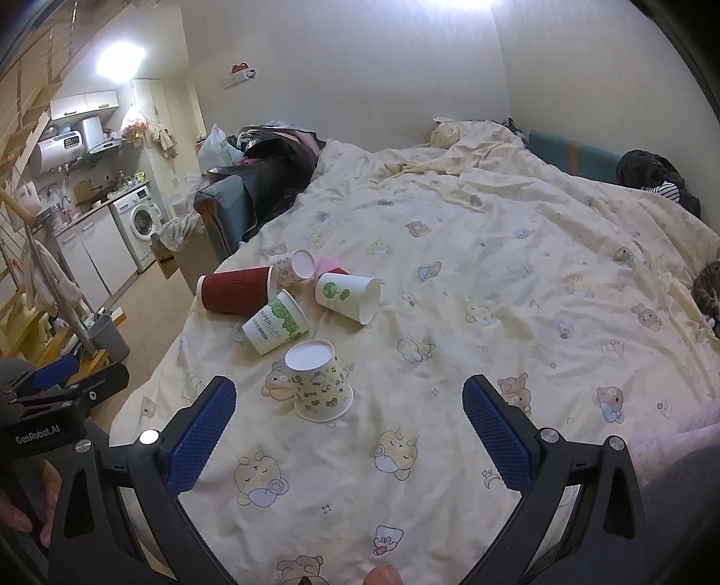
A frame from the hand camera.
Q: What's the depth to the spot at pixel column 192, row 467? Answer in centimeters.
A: 6.8 centimeters
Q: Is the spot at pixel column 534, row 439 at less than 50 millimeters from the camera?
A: nope
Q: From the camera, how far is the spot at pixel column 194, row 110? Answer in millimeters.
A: 2715 millimeters
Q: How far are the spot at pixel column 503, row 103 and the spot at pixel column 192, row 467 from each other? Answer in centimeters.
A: 210.3 centimeters
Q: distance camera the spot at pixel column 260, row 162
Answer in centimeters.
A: 96.0 centimeters
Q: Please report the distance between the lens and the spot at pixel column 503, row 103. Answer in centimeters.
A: 127.4 centimeters
